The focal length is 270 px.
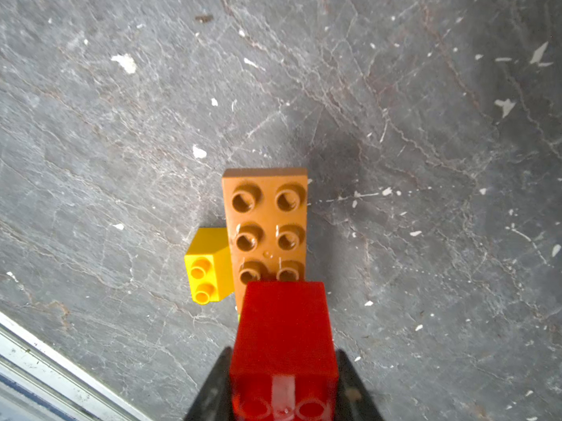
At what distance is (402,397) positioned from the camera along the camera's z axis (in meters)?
0.246

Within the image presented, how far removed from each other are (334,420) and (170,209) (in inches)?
5.35

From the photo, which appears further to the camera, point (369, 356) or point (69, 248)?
point (369, 356)

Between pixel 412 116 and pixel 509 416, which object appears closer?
pixel 412 116

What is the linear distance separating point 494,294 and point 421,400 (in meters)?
0.126

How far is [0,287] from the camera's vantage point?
19.2 centimetres

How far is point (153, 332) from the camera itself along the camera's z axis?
0.211 metres

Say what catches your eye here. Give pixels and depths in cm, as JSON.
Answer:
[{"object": "brown brick", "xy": [265, 218], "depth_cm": 10.0}, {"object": "red brick", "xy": [283, 326], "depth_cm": 9.0}, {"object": "yellow brick", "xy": [208, 271], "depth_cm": 15.1}]

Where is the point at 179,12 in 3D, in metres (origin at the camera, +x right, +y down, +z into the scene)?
(-0.046, -0.084, 0.122)

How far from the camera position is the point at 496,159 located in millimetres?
148

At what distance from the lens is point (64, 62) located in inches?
5.18

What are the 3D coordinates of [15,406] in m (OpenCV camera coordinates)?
(-0.242, 0.167, 0.249)

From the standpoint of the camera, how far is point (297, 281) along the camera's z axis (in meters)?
0.107

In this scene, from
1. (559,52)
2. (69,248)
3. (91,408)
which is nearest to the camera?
(559,52)

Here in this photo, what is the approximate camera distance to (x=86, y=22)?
0.124 m

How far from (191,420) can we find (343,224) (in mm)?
126

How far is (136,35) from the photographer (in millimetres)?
126

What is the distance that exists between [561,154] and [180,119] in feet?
0.695
